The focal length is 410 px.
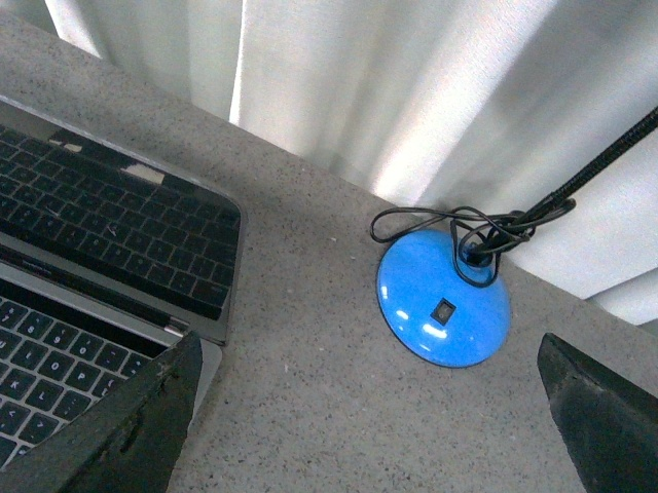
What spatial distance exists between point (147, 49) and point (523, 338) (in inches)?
19.36

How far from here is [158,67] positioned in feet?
1.461

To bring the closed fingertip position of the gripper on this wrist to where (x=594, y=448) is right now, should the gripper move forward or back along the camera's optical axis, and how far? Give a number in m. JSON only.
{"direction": "back", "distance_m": 0.019}

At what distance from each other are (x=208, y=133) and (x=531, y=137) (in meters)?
0.304

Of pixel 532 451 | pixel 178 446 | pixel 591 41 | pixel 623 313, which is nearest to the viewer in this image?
pixel 178 446

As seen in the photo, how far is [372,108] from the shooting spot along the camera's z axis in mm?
399

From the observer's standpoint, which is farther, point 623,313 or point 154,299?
point 623,313

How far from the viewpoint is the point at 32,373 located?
0.888 ft

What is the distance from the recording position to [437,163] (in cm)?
36.5

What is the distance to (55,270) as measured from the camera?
30.7 centimetres

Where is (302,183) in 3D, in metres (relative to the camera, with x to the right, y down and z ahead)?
(-0.027, -0.070, 0.419)

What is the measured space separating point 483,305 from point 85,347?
0.327m

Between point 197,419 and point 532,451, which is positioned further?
point 532,451

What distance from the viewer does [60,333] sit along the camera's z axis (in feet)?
0.939

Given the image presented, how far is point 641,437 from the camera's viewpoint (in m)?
0.071

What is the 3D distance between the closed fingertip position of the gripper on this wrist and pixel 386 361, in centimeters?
26.9

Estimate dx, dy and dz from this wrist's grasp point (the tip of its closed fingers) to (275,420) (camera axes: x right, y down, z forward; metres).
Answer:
(-0.049, 0.105, 0.208)

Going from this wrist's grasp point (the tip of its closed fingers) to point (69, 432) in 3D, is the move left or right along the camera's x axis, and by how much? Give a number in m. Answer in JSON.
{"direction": "left", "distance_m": 0.049}

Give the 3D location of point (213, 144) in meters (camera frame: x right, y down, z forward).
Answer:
(-0.117, -0.108, 0.410)

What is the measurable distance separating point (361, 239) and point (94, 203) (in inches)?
9.26

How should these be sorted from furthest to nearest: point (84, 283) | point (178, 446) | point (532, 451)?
1. point (532, 451)
2. point (84, 283)
3. point (178, 446)

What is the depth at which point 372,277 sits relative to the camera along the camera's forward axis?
0.391 meters

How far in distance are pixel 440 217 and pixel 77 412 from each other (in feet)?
1.120

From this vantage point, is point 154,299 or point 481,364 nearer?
point 154,299

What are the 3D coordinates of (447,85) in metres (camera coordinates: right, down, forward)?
(0.091, -0.128, 0.313)

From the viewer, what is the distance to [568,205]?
31.9cm

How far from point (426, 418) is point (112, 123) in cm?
39.3
